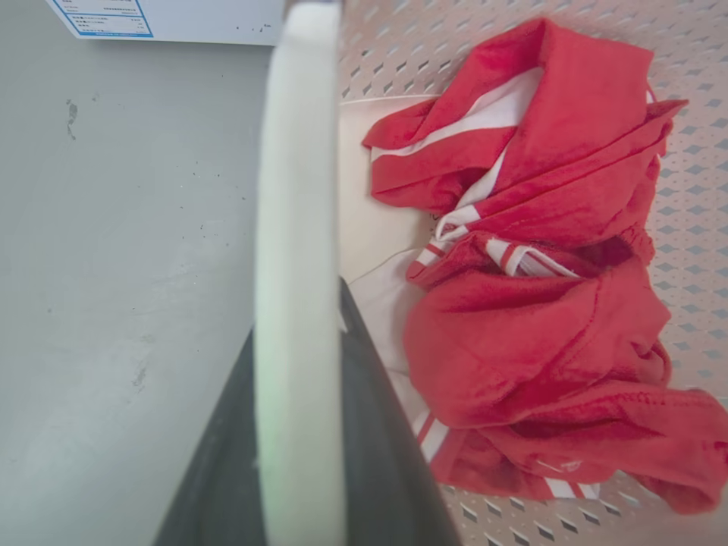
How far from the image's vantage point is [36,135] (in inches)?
14.02

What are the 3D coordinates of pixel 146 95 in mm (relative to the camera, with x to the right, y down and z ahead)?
(-241, -199, 382)

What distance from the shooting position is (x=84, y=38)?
1.189ft

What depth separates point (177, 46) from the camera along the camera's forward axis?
389 mm

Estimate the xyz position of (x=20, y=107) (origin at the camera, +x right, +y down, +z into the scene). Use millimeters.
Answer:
(-374, -181, 350)

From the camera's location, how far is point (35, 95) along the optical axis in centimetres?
35.3

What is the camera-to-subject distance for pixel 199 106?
1.286 feet

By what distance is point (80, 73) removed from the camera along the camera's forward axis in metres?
0.365

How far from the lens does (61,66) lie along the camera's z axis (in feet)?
1.178

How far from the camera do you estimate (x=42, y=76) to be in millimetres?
354

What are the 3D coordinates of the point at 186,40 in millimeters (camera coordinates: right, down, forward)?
(-188, -249, 366)

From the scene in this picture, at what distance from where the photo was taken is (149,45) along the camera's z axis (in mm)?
383
